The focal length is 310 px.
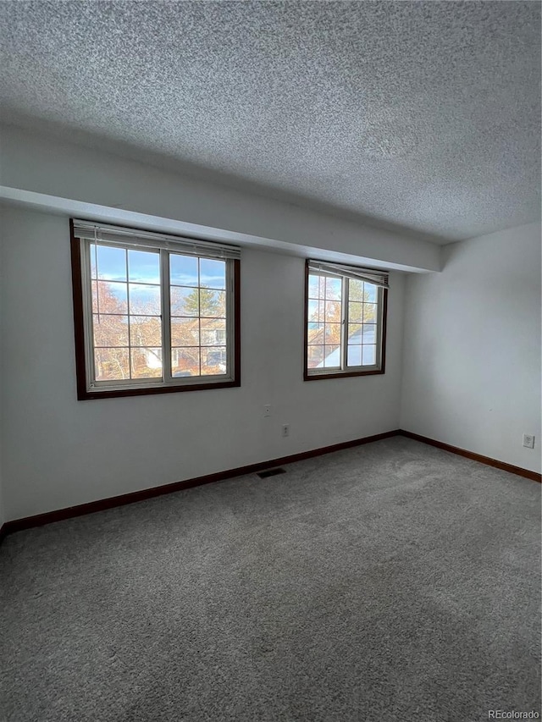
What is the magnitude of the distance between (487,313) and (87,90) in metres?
3.80

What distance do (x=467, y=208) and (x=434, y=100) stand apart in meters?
1.56

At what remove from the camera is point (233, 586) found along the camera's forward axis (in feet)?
5.65

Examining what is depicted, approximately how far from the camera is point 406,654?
1.36 m

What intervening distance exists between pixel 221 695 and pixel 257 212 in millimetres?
2783

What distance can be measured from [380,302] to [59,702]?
422 cm

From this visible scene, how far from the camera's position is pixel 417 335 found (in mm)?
4109

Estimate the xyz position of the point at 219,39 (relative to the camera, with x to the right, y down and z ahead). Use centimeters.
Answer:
(-19, -118, 115)

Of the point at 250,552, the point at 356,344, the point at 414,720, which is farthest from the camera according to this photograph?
the point at 356,344

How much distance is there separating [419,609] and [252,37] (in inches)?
103

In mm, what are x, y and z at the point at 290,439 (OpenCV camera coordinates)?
(219, 868, 3441)

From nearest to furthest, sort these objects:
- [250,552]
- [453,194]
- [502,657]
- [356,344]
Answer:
[502,657]
[250,552]
[453,194]
[356,344]

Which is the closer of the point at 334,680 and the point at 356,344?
the point at 334,680

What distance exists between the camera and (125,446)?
8.43 feet

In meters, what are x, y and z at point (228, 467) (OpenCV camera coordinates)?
(-0.42, 1.05, 3.06)

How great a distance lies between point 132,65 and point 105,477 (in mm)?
2587

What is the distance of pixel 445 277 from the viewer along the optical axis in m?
3.78

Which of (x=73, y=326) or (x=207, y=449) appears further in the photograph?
(x=207, y=449)

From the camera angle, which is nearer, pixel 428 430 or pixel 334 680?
pixel 334 680

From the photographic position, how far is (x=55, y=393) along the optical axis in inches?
90.7

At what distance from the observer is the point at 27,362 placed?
2.20 m

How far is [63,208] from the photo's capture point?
203cm

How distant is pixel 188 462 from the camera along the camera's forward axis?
2852mm
